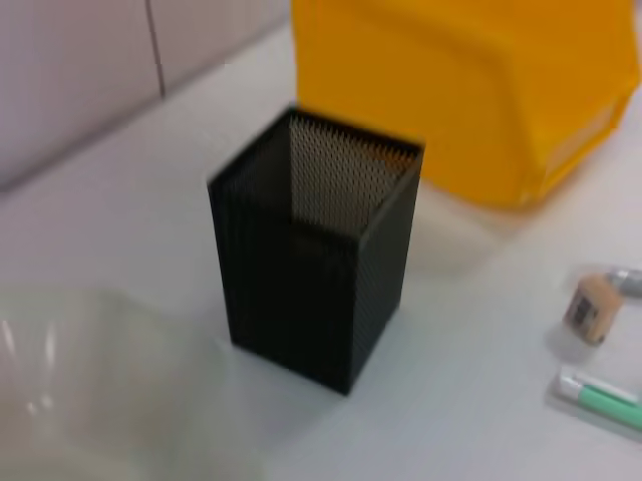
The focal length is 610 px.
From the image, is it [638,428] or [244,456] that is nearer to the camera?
[244,456]

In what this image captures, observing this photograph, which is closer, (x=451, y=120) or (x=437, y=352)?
(x=437, y=352)

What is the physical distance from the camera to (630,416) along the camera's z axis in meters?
0.294

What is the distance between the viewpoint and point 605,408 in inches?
11.76

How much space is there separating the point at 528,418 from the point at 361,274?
0.123m

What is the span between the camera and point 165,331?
0.277m

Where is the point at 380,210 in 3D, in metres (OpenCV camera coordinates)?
(0.027, -0.013, 0.249)

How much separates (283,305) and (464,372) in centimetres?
10.7

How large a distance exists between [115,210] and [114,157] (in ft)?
0.191

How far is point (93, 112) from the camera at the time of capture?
457 mm

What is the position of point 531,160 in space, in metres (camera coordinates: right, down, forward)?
(0.124, -0.047, 0.351)

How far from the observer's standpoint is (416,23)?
1.177 ft

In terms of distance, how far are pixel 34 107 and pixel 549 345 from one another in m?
0.357

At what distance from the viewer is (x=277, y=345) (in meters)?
0.311

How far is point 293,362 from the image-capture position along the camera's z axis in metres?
0.314

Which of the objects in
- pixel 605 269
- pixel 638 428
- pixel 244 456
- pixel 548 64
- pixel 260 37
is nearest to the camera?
pixel 244 456

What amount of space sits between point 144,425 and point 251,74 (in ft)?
1.107

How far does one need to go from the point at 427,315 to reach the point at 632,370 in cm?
10.8

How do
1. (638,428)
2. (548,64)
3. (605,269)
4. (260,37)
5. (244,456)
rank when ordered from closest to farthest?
1. (244,456)
2. (638,428)
3. (605,269)
4. (548,64)
5. (260,37)

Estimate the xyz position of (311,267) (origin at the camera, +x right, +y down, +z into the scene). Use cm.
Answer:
(-0.1, 1.0, 26.0)

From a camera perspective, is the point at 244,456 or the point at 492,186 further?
the point at 492,186

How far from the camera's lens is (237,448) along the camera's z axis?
9.74 inches

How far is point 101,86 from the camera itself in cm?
45.4
